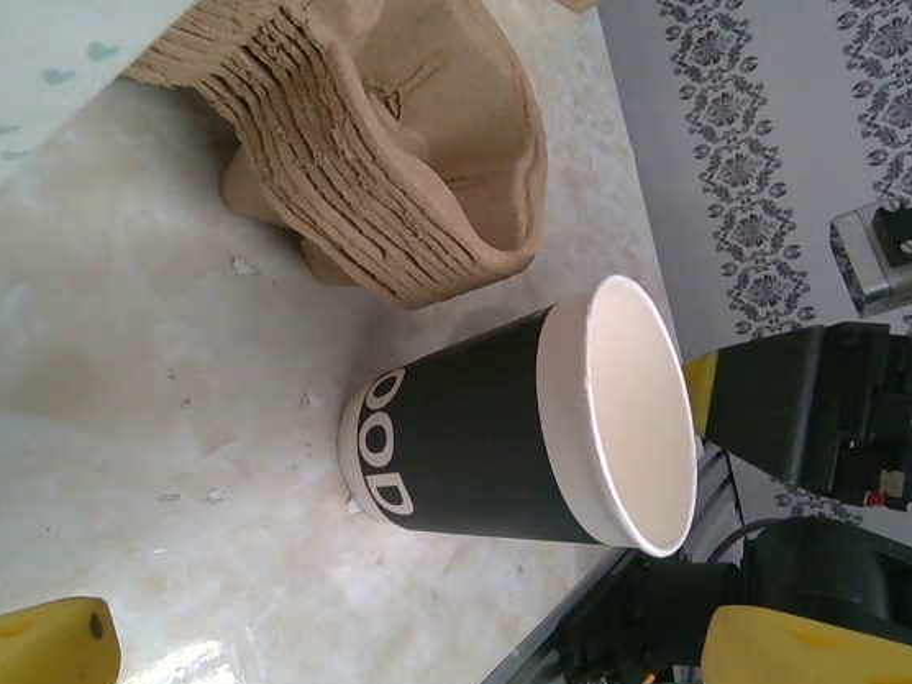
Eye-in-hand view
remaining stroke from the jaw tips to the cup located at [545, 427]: 8.8 centimetres.
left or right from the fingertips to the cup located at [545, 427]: Right.
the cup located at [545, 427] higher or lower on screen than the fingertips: Higher.
